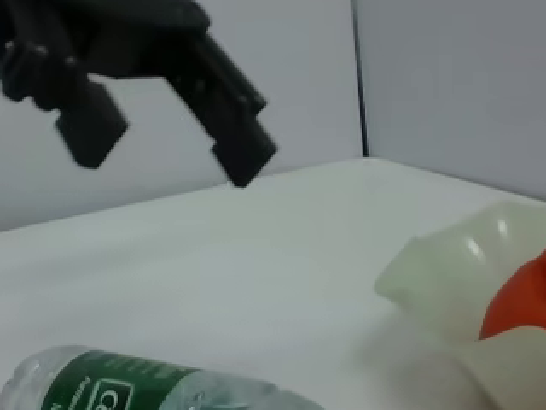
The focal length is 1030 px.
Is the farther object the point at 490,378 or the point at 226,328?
the point at 226,328

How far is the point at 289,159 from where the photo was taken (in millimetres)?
948

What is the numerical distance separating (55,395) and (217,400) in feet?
0.225

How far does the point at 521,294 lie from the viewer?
0.444 metres

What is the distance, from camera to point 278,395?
36.7cm

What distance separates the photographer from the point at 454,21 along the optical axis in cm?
82.2

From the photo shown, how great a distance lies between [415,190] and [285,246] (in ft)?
0.530

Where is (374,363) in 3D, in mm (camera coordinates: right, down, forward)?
(51, 79, 521)

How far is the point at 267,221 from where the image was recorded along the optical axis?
794mm

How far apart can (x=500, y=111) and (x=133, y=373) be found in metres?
0.489

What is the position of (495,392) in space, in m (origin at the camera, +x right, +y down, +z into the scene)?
(0.089, 0.075, 0.421)

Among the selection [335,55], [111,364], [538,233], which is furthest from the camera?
[335,55]

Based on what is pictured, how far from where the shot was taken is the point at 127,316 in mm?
622

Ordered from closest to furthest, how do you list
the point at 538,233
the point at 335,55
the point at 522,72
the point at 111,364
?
1. the point at 111,364
2. the point at 538,233
3. the point at 522,72
4. the point at 335,55

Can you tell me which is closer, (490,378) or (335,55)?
(490,378)

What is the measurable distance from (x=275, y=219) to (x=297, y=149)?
0.545 feet

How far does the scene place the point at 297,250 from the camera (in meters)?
0.714

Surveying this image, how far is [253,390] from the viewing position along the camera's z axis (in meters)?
0.368

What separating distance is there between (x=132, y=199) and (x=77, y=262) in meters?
0.172

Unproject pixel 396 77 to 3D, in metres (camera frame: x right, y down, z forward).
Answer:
(0.107, -0.110, 0.908)

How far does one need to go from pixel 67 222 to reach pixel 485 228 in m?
0.417

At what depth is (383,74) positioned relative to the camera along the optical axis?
92.5 cm

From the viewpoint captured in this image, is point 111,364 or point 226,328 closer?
point 111,364
